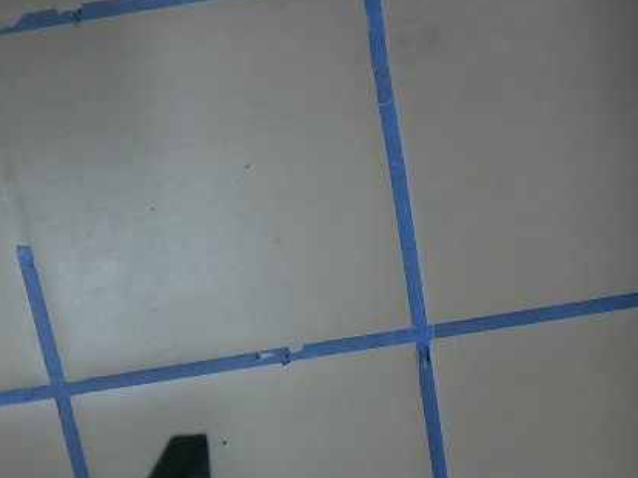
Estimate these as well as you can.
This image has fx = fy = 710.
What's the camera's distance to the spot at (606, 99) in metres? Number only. 0.429
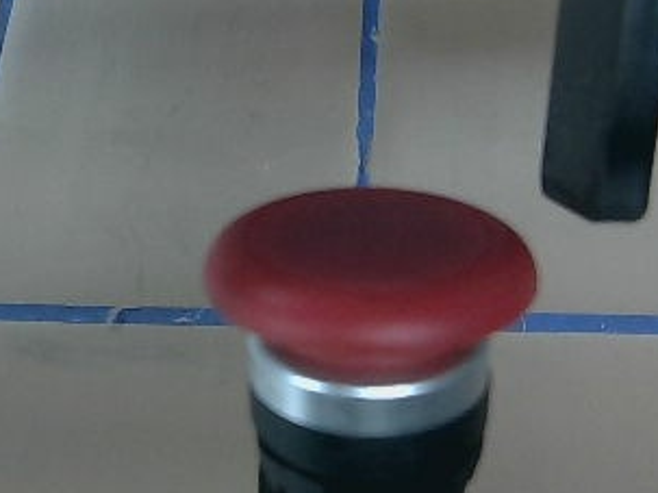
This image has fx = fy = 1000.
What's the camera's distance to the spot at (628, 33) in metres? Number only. 0.130
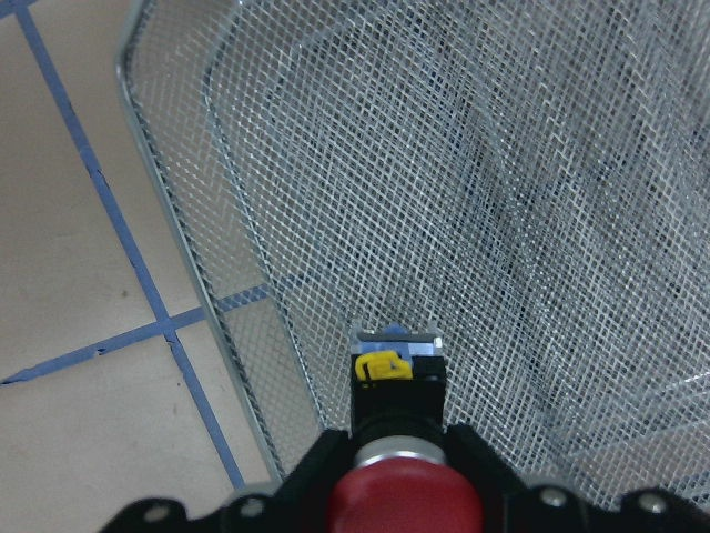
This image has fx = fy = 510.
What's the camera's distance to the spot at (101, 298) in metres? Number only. 0.374
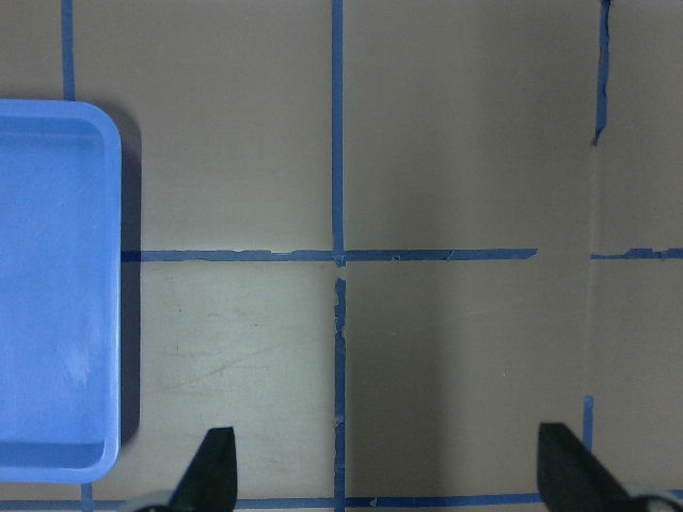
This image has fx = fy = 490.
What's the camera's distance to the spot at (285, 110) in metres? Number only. 0.446
